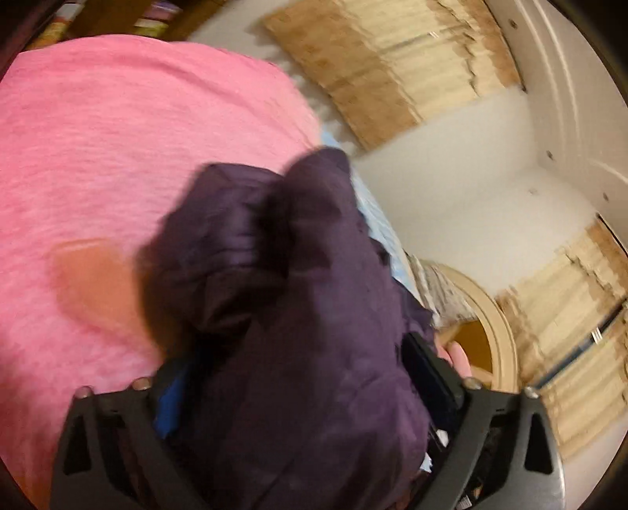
Give me the range from the camera to the point at (x=470, y=109). Reply in plain English.
The depth at the point at (x=470, y=109) is 4.5 ft.

How far from the camera would you say the point at (x=495, y=315) is? Reply in plain English.
Seen from the camera, the point at (x=495, y=315) lies at a depth of 4.0 ft.

Find the distance between the point at (x=394, y=109) and the camera. Reply in plain English.
Looking through the camera, the point at (x=394, y=109) is about 4.8 ft away.

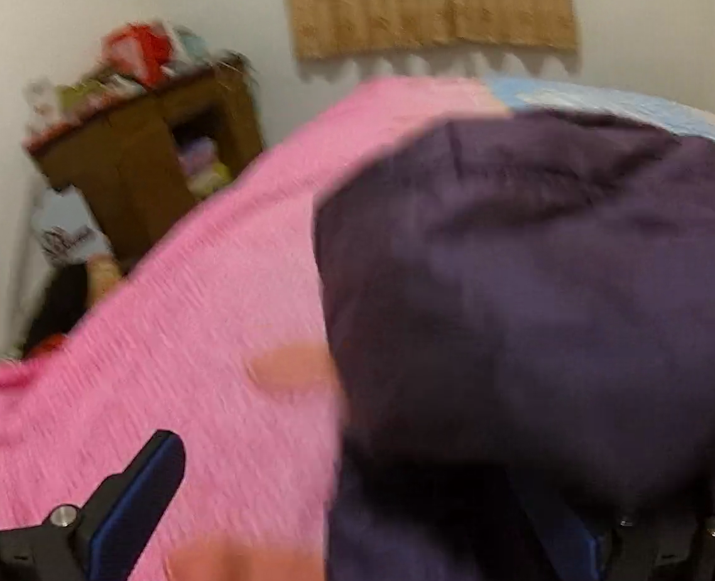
Give me the range from the camera to the point at (x=377, y=140). Reply in plain English.
The depth at the point at (x=377, y=140) is 1.8 ft.

How far from the camera would you say the point at (x=239, y=460) is? Reply in plain English.
Seen from the camera, the point at (x=239, y=460) lies at a depth of 0.6 ft.

Find the distance between the point at (x=575, y=63) and the camera. Reply in plain English.
Looking through the camera, the point at (x=575, y=63) is about 4.7 ft away.

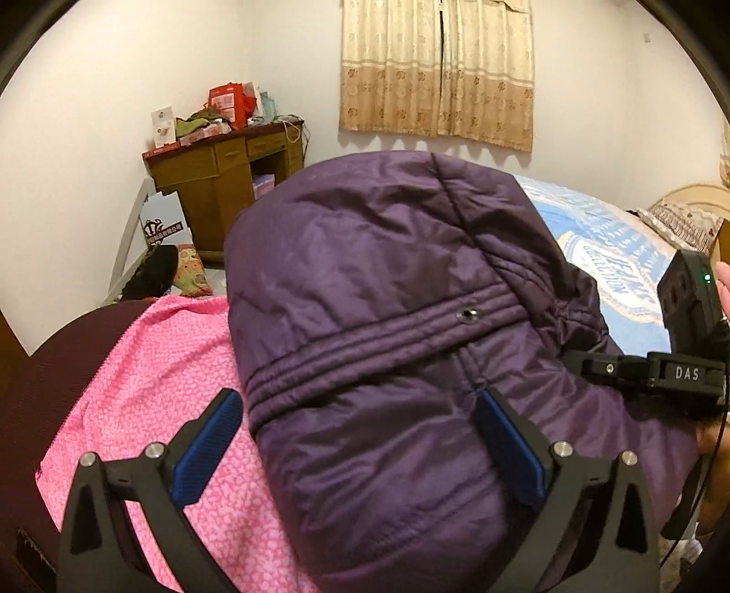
Give me the range from the camera to the point at (x=146, y=179). Reply in plain English.
The depth at the point at (x=146, y=179) is 3.6 ft.

How far from the camera would you say the point at (x=180, y=273) is? Reply in plain English.
Seen from the camera, the point at (x=180, y=273) lies at a depth of 3.8 ft.

Find the distance between the point at (x=498, y=234) and the camera. Reply in plain English.
Looking through the camera, the point at (x=498, y=234) is about 0.5 ft away.

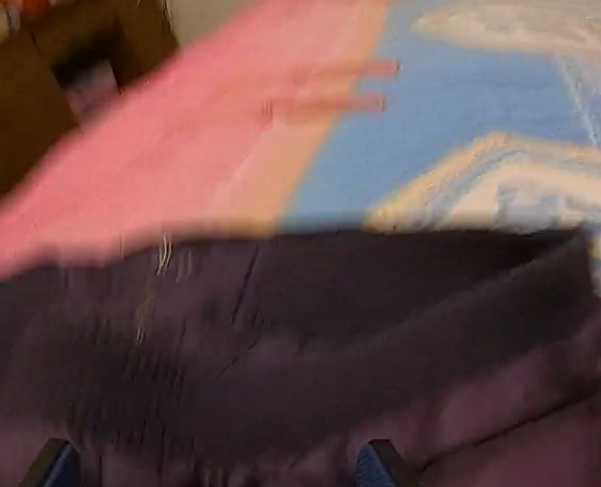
Give me the range from the camera to the point at (x=470, y=196). Reply in plain English.
The depth at the point at (x=470, y=196) is 1.1 ft.

How far from the camera would you say the point at (x=58, y=245) is? Reply in plain English.
Seen from the camera, the point at (x=58, y=245) lies at a depth of 1.4 ft.

Find the distance between the point at (x=183, y=128) and the camera. Reply in plain English.
Looking through the camera, the point at (x=183, y=128) is about 1.8 ft away.

